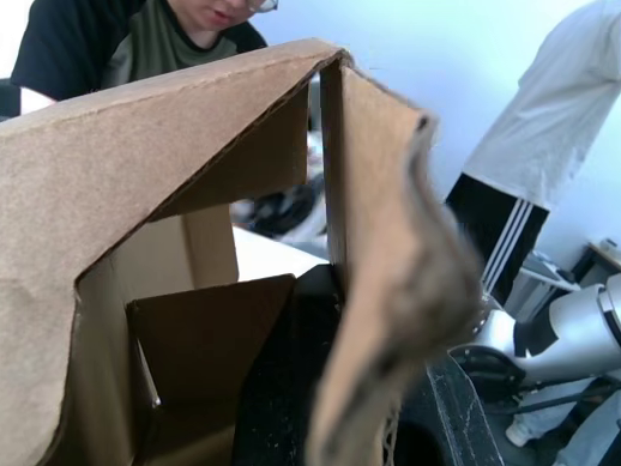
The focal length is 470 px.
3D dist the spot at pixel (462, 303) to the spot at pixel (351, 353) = 0.019m.
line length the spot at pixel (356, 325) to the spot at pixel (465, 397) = 0.024m.
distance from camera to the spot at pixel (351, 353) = 0.077m.
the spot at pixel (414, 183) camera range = 0.076m.
